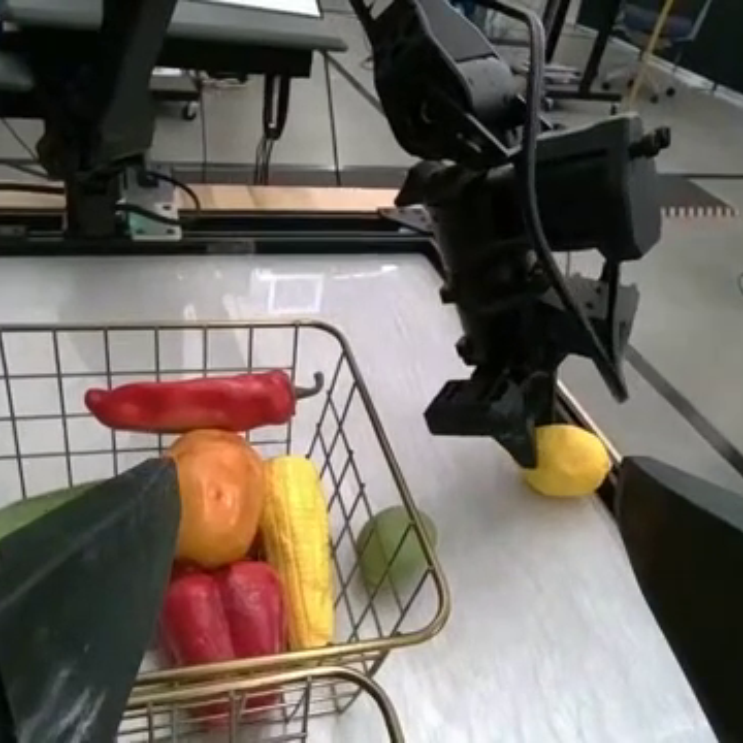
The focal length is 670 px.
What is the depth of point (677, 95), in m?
5.19
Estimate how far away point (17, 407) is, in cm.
49.0
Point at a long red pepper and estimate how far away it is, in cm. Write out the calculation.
Location: (188, 399)
Edge pixels: (94, 415), (298, 397)
Size in the image = √((298 - 94)² + (415 - 397)²) = 205 px
Actual size ≈ 11.8 cm
Depth = focal length · actual size / size in the image = 670 · 11.8 / 205 = 38.6 cm
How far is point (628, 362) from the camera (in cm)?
230.9
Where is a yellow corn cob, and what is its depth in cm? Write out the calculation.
Location: (298, 545)
Edge pixels: (265, 555), (331, 547)
Size in the image = √((331 - 265)² + (555 - 547)²) = 66 px
Actual size ≈ 3.8 cm
Depth = focal length · actual size / size in the image = 670 · 3.8 / 66 = 38.6 cm
